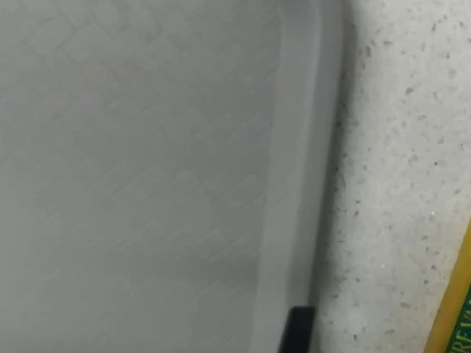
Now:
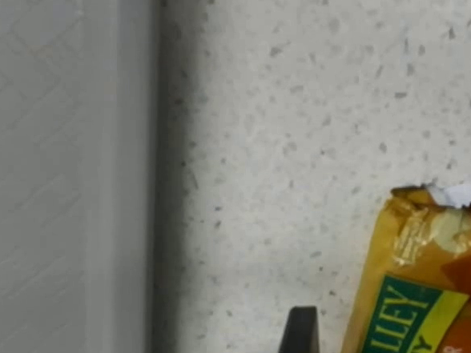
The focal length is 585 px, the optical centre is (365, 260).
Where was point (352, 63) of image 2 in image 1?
[462, 100]
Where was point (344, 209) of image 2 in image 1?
[448, 205]
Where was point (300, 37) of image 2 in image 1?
[428, 80]
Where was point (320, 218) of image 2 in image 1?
[430, 211]
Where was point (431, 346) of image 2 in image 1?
out of view
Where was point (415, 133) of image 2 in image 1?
out of view
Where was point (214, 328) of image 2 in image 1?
[346, 290]
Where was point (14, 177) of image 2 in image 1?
[222, 175]
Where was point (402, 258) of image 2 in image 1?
out of view
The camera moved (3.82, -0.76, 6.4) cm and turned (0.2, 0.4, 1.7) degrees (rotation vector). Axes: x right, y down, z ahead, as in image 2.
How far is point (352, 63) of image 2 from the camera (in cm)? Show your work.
Same point in image 1: (462, 100)
Lens distortion: small
With the camera's turn undone = (462, 100) rotated by (-0.2, -0.4, -1.7) degrees = (453, 100)
Parallax in x = 453 - 352 = 101 px
Pixels from centre = 453 - 365 = 88 px
Depth = (focal length * move right - pixels from centre * move ahead) / parallax = (585 * 3.82 - 88 * 6.4) / 101 = (2234.7 - 563.2) / 101 = 1671.5 / 101 = 16.5 cm
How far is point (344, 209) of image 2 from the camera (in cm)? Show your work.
Same point in image 1: (448, 205)
Lens distortion: small
With the camera's turn undone = (448, 205) rotated by (-0.2, -0.4, -1.7) degrees = (442, 205)
Parallax in x = 442 - 344 = 98 px
Pixels from centre = 442 - 365 = 77 px
Depth = (focal length * move right - pixels from centre * move ahead) / parallax = (585 * 3.82 - 77 * 6.4) / 98 = (2234.7 - 492.8) / 98 = 1741.9 / 98 = 17.8 cm
